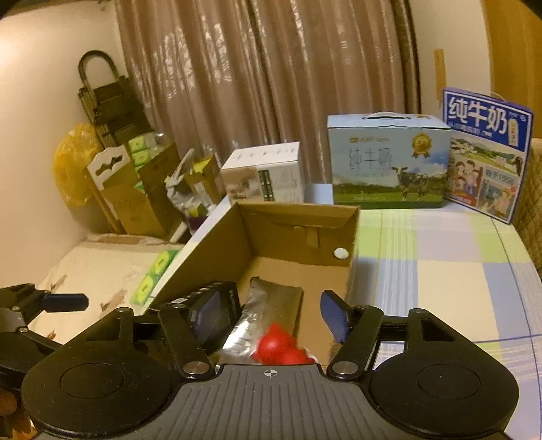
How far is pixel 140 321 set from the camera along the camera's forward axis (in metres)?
0.079

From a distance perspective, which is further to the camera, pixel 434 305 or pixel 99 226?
pixel 99 226

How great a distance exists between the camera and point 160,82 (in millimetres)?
1411

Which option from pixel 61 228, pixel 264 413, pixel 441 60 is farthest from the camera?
pixel 61 228

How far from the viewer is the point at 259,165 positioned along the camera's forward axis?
545mm

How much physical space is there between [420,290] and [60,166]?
1.655 meters

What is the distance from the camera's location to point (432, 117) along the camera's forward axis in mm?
452

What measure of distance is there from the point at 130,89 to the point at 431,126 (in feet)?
6.486

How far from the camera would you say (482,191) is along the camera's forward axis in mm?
432

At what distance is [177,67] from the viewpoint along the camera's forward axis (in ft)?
4.278

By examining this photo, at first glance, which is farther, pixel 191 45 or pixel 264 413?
pixel 191 45

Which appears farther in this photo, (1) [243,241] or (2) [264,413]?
(1) [243,241]

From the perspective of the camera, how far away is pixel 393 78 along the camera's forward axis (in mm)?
1006

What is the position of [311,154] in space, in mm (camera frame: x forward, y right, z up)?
(1496, 248, 494)

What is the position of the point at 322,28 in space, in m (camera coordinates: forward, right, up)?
(1.002, 0.274, 1.106)

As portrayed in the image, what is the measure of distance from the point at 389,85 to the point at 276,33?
2.205 feet

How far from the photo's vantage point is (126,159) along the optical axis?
4.255 feet

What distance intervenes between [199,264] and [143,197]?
0.869 metres

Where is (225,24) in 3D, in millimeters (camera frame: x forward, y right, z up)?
(1080, -268, 1225)

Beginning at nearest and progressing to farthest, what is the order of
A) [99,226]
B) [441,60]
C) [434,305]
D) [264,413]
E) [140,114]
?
[264,413] < [434,305] < [441,60] < [99,226] < [140,114]

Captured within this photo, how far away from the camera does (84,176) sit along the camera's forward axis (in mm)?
1093

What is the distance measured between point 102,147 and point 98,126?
0.635 ft

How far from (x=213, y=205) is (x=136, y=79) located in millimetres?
1327
